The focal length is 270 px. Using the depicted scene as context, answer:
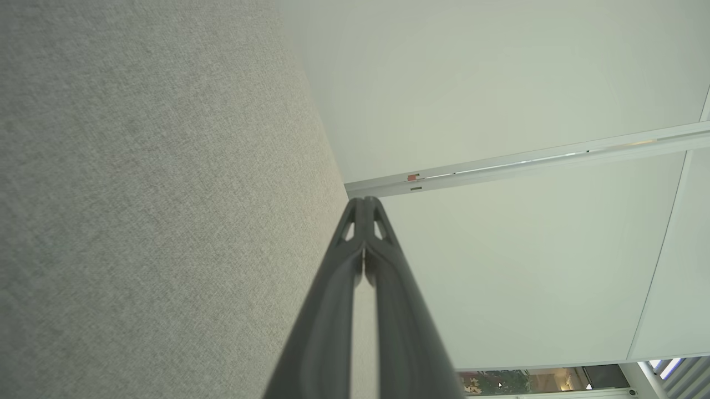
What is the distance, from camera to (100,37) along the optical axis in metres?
0.14

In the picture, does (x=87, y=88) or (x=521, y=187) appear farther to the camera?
(x=521, y=187)

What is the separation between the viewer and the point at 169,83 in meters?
0.18

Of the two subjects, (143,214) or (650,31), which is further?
(650,31)

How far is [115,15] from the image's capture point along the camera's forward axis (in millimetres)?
149

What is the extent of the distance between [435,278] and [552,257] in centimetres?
39.0

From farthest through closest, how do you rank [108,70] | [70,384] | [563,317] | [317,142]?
[563,317] > [317,142] > [108,70] > [70,384]

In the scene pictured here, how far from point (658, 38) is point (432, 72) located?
0.49 metres

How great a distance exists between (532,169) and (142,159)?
86.0cm

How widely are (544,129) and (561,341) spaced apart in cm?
92.7

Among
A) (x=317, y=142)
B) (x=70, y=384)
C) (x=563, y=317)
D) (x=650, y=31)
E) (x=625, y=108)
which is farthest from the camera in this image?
(x=563, y=317)

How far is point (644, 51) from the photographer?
57.5 cm

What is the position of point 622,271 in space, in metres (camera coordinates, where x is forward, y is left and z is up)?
(0.860, -0.873, -0.278)

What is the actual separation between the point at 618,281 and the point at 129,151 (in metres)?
1.29

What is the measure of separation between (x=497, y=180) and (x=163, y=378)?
0.83m

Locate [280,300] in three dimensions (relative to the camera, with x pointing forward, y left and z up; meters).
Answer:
(0.255, 0.073, -0.107)

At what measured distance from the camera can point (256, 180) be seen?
0.25m

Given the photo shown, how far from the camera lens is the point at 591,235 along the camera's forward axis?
0.82 meters

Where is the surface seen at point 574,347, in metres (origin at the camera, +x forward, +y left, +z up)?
(1.069, -0.889, -0.655)

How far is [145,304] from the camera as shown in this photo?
0.479 feet

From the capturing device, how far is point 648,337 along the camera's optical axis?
0.96 m

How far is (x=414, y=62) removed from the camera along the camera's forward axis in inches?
26.47

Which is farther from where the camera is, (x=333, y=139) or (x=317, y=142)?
(x=333, y=139)
